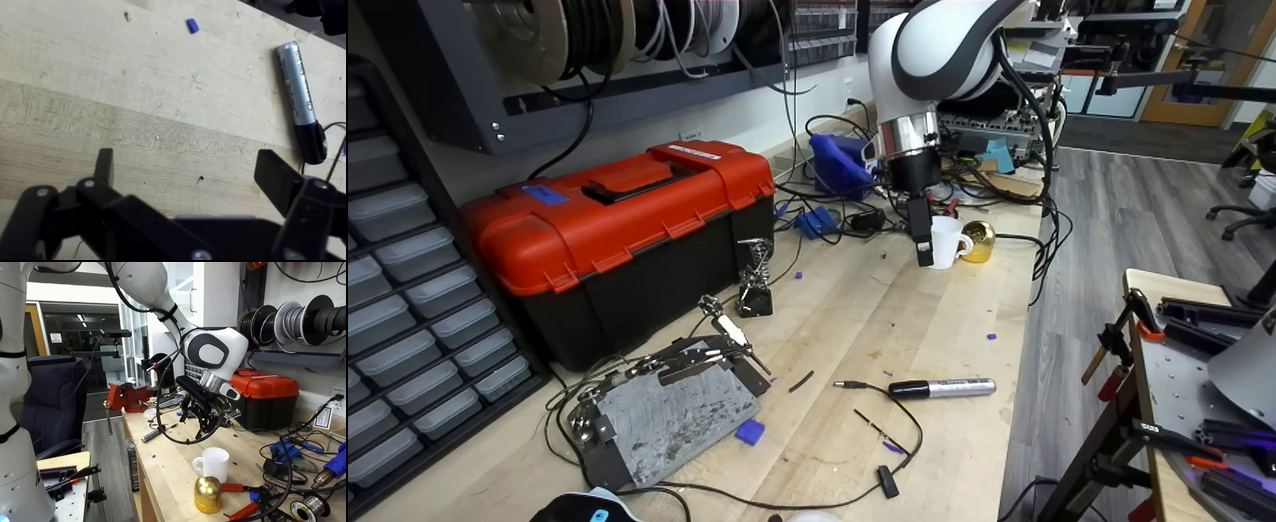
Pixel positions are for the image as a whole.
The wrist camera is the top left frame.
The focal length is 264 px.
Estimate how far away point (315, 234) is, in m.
0.080
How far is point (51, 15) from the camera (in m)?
0.214
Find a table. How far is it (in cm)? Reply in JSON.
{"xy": [77, 90], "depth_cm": 22.5}
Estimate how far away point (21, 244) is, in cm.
8.0
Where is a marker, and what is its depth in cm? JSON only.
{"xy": [298, 87], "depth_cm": 28.6}
